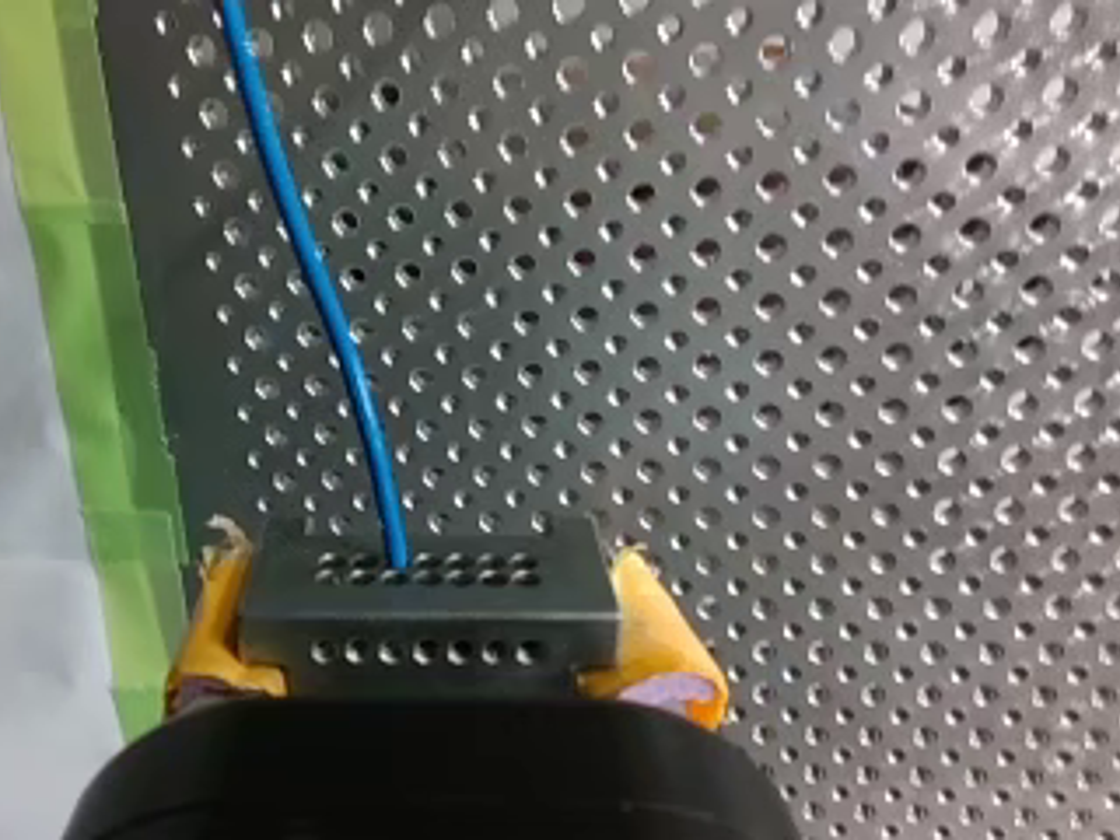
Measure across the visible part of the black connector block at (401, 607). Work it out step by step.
True span ≈ 4.1 cm
Endpoints: (243, 607), (617, 607)
Span in pixels = 617 - 243 = 374 px
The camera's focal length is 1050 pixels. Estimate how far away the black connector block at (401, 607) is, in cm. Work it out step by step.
Distance from the camera = focal length * true span / span in pixels = 1050 * 4.1 / 374 = 11.5 cm
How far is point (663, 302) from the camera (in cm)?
35.6
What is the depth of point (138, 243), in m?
0.38
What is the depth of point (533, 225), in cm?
35.3
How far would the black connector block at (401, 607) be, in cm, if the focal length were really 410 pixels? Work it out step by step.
Distance from the camera = focal length * true span / span in pixels = 410 * 4.1 / 374 = 4.5 cm
